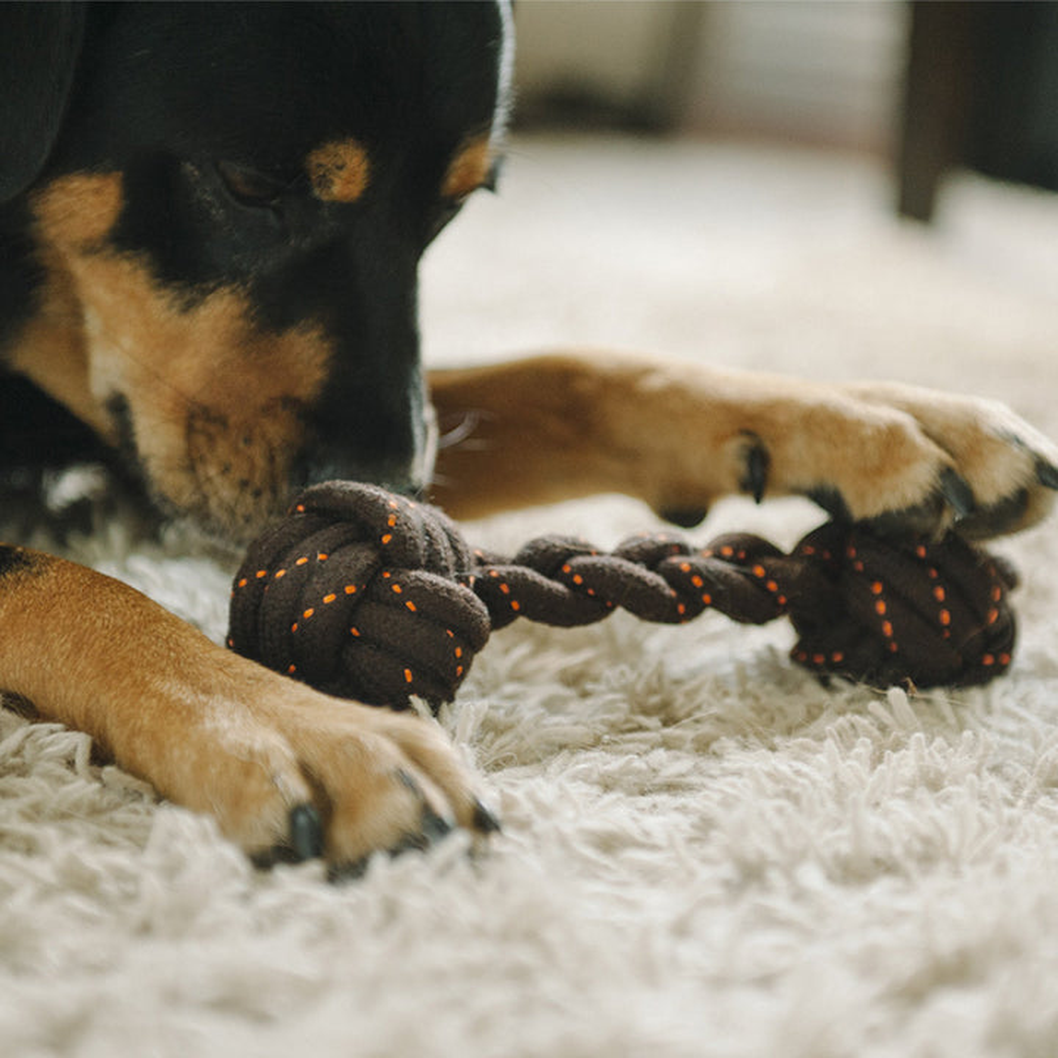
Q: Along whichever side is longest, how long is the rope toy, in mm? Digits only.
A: 220
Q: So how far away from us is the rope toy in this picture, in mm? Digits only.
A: 477
